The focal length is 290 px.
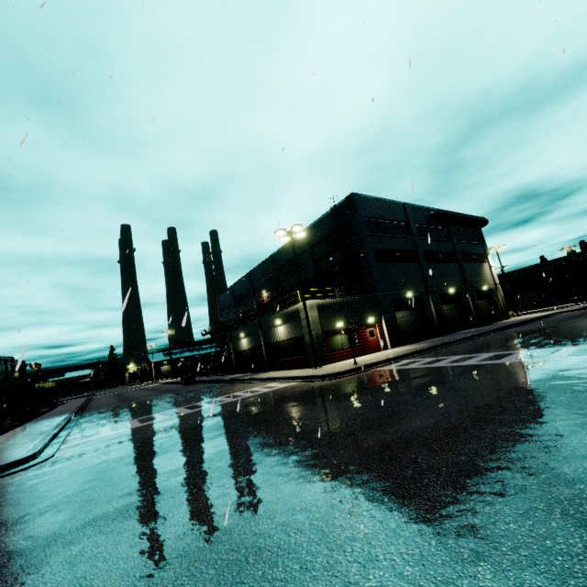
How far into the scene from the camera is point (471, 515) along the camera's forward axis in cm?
286

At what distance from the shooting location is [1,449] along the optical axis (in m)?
11.0

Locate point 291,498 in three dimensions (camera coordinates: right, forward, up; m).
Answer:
(-0.03, 3.85, -2.69)

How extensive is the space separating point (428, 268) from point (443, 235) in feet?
22.2

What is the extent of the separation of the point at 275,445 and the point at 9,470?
26.2 ft

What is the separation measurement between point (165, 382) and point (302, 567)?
56.9 meters

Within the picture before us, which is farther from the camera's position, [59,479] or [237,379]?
[237,379]

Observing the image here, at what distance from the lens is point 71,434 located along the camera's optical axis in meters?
13.4

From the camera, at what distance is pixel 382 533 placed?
2.86 m

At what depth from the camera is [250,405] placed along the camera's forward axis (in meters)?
11.7

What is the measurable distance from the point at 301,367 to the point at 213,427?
14367 mm

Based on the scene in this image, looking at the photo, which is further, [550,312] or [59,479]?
[550,312]

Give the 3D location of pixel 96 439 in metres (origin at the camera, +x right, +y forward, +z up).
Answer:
(-7.22, 10.77, -5.37)

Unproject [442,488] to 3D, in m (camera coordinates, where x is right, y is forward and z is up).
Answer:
(1.74, 3.42, -2.27)

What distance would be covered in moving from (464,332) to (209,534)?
3111cm

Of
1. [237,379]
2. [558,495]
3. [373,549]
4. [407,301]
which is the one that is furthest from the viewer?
[407,301]

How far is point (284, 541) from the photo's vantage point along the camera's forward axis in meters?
3.01

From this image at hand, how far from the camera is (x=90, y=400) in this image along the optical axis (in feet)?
141

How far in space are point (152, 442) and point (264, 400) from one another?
479 cm

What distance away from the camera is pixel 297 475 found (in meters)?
4.50

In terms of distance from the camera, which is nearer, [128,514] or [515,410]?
[128,514]

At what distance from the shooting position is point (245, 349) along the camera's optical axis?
31.5m

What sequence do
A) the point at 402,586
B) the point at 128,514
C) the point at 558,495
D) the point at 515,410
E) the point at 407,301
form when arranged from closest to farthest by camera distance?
the point at 402,586 → the point at 558,495 → the point at 128,514 → the point at 515,410 → the point at 407,301
